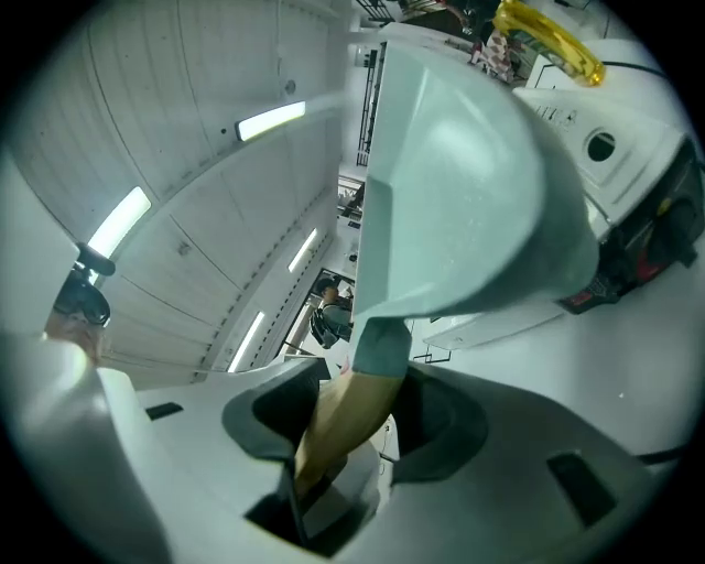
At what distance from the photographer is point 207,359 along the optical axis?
2007 mm

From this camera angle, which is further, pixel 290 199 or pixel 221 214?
pixel 290 199

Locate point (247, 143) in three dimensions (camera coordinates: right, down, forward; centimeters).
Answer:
(-113.2, -148.8, 133.5)

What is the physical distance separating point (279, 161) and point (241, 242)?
1.358m

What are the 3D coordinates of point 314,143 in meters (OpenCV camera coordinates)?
(-0.694, -2.593, 2.610)

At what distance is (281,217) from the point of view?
280.7cm

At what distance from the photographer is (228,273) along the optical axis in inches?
82.59

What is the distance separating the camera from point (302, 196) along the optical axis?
10.289ft

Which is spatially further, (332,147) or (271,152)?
(332,147)

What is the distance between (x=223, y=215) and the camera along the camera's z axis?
165.2cm

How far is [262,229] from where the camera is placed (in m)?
2.481

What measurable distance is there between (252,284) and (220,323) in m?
0.827

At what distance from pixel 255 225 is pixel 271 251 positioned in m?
0.740

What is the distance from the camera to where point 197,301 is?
168.7 centimetres

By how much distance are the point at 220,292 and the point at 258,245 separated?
0.955 metres

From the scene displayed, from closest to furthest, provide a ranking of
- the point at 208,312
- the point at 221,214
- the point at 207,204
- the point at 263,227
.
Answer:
the point at 207,204 < the point at 221,214 < the point at 208,312 < the point at 263,227

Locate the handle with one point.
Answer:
[349, 414]

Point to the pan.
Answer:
(453, 186)

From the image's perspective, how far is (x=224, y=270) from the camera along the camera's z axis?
6.537ft
